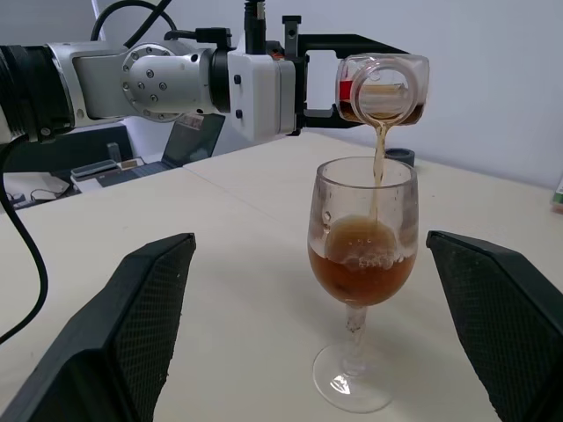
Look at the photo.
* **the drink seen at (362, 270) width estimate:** 2 inches
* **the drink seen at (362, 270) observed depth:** 8 inches
